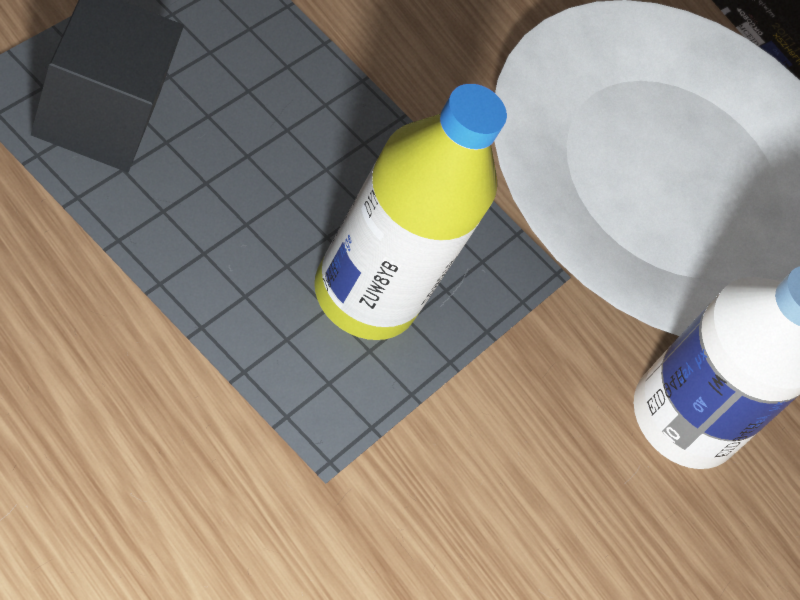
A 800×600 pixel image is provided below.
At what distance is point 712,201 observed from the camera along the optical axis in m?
1.110

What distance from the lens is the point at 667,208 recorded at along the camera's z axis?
1094 millimetres

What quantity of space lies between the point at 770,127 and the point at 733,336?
0.902 ft

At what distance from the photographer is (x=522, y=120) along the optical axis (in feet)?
3.541

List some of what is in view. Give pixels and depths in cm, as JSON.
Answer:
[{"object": "plate", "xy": [653, 155], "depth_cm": 111.4}]

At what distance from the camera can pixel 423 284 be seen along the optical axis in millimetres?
932

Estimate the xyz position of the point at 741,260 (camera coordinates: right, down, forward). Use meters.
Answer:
(0.213, -0.025, 1.092)

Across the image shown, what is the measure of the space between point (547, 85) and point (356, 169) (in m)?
0.150

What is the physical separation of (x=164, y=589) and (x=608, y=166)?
16.08 inches

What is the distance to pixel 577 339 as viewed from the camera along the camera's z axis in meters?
1.026

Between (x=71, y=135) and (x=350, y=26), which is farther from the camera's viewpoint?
(x=350, y=26)

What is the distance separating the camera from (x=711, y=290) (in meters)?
1.067

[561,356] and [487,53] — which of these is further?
[487,53]

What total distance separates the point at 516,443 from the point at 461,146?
0.198 meters

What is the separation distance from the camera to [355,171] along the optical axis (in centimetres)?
103.4

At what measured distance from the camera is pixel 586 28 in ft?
3.730

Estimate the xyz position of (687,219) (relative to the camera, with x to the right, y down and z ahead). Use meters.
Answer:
(0.180, -0.050, 1.095)

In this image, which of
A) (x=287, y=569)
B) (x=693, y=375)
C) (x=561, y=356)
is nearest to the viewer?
(x=287, y=569)
